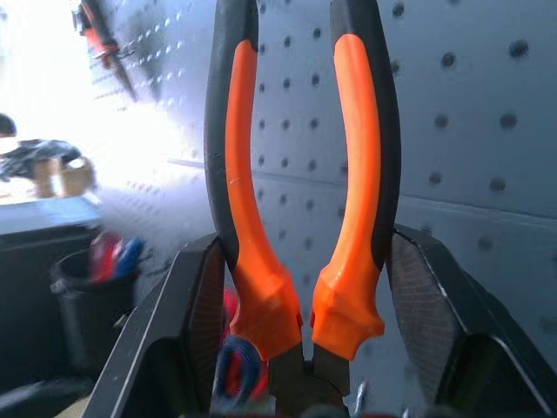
Give me the depth of the spot at (184, 386). Tell me briefly.

66 mm or so.

Distance from camera: which is greater, the spot at (306, 65) or the spot at (191, 199)? Answer in a sentence.

My answer is the spot at (191, 199).

In terms of depth, which comes first from the camera: the spot at (468, 48) or the spot at (307, 34)? Tell me briefly.

Looks like the spot at (468, 48).

depth of the spot at (254, 32)
Answer in a sentence.

I'd say 90 mm.

